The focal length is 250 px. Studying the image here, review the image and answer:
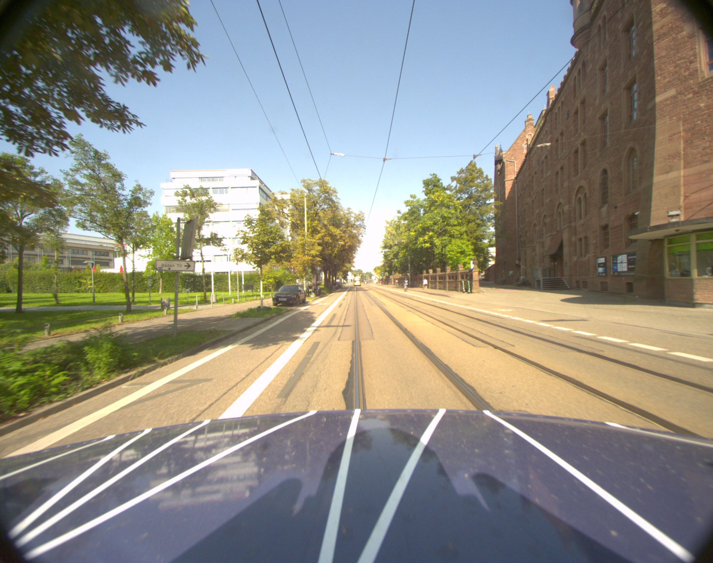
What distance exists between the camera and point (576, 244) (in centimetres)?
2213

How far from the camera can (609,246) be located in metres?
16.5

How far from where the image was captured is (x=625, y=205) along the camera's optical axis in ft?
48.6

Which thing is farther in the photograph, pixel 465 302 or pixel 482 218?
pixel 482 218

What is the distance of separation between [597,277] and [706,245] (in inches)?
412

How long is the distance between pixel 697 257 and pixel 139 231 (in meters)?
33.2

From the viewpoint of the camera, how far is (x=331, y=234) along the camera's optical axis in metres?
30.6

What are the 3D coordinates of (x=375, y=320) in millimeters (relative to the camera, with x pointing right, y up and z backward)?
(753, -1520, -10583)

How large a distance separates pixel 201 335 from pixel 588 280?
26257mm

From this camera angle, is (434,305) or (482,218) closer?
(434,305)

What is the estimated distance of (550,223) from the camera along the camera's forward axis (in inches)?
1091

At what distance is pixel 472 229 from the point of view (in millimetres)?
39564

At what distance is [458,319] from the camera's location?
1014 centimetres

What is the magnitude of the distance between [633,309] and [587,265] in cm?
1204

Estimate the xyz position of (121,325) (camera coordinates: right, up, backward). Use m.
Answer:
(-9.38, -1.63, -9.91)

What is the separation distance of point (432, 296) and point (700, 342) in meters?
18.2

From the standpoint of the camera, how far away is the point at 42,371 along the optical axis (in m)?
4.13

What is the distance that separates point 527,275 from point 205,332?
151 feet

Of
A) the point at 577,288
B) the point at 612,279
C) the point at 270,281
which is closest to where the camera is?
the point at 612,279

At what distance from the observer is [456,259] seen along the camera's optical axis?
32.3 metres

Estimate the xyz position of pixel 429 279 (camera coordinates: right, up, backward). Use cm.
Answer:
(1060, 66, -3720)

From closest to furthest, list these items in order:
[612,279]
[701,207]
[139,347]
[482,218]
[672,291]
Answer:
[139,347], [672,291], [701,207], [612,279], [482,218]
